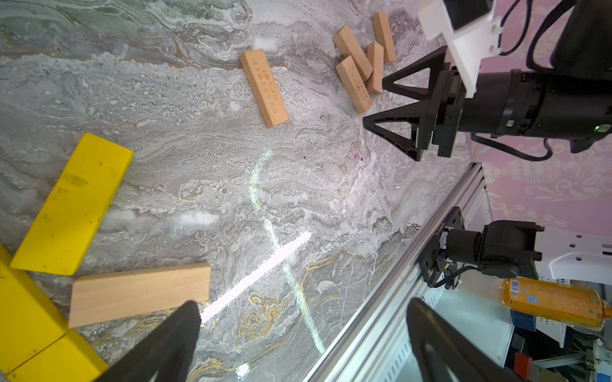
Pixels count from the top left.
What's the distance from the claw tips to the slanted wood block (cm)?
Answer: 14.7 cm
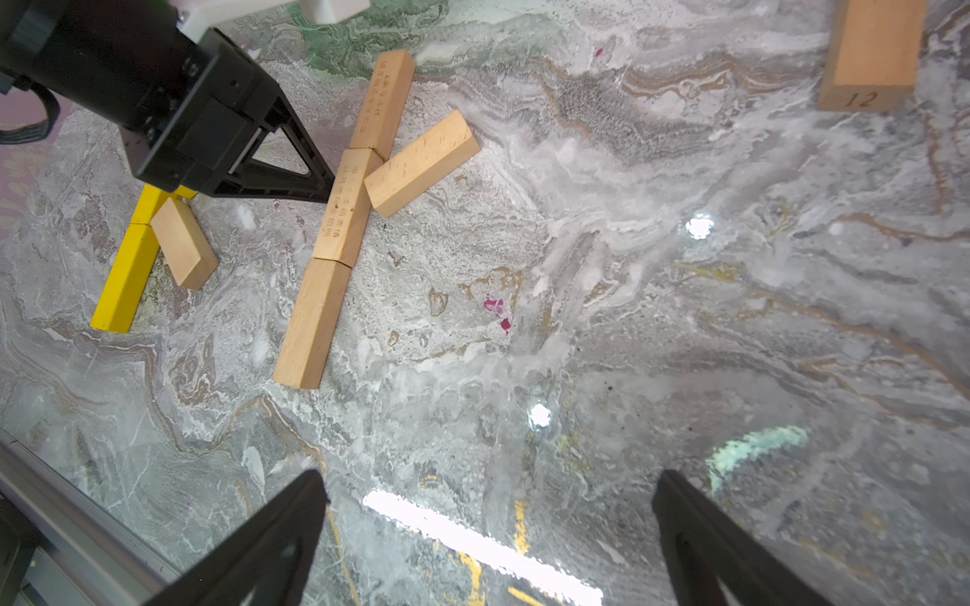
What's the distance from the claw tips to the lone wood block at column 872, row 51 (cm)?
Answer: 22.0 cm
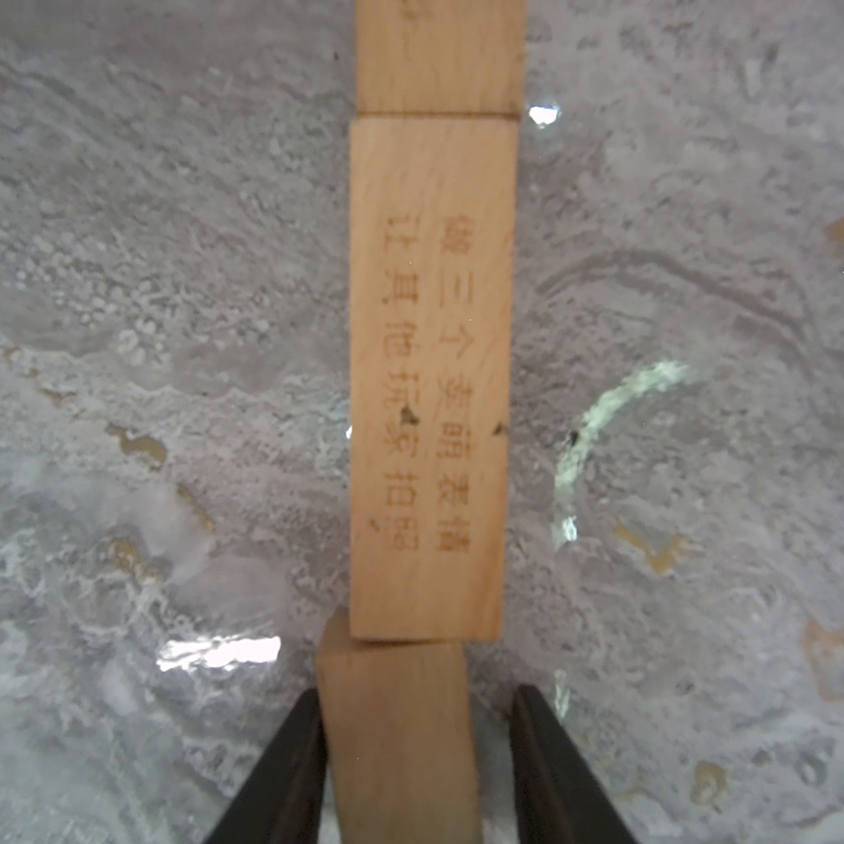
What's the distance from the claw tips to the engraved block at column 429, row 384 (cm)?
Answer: 6.1 cm
